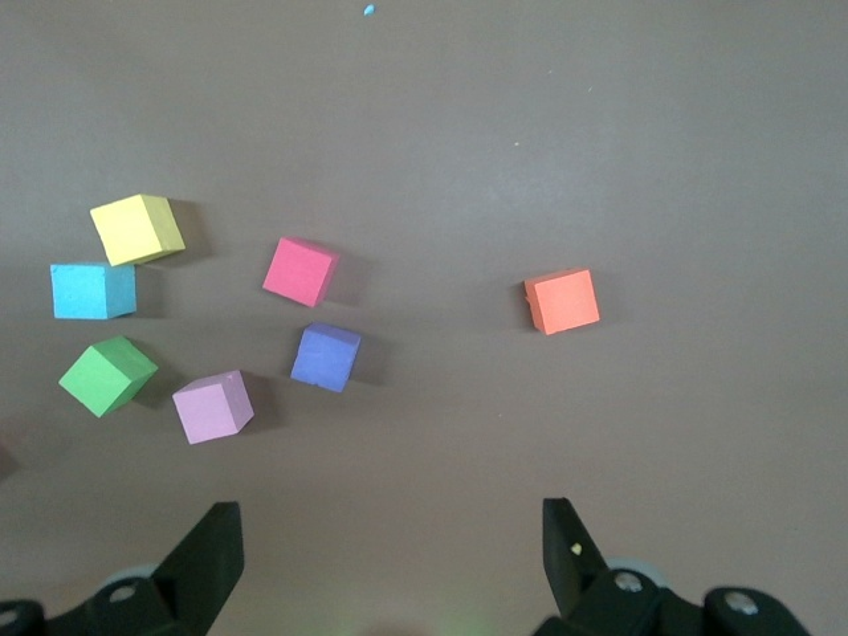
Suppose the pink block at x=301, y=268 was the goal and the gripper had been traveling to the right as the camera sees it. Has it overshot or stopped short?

Overshot

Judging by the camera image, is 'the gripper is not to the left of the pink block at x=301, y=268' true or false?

True

